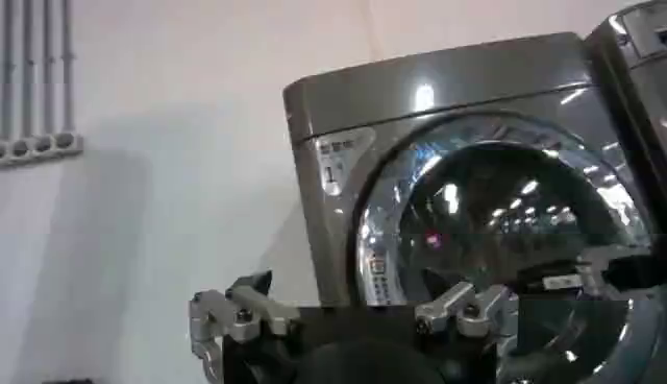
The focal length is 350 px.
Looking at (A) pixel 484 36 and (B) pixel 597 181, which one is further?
(A) pixel 484 36

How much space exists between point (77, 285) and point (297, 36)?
4.880ft

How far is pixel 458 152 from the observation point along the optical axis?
0.70 meters

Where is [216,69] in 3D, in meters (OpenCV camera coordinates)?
(-0.573, -0.616, 1.663)

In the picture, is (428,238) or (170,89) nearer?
(428,238)

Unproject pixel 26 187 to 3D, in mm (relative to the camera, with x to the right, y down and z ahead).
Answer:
(-1371, -41, 1520)

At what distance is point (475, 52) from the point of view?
2.617 ft

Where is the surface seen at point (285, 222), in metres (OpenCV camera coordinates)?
(-0.209, 0.111, 1.460)

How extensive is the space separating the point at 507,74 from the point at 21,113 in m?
2.04

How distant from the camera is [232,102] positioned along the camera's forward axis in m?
1.61

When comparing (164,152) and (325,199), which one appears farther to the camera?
(164,152)

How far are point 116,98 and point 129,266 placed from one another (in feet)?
2.65

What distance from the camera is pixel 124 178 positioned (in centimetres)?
152.4

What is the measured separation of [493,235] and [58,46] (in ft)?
6.98

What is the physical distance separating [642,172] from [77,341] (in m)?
1.90

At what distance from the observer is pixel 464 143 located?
705 millimetres

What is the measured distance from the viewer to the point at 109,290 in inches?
55.05

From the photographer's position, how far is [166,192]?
1504 mm

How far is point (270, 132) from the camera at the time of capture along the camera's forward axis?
61.82 inches

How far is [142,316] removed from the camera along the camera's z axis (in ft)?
4.49

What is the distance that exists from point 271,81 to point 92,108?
0.86 metres
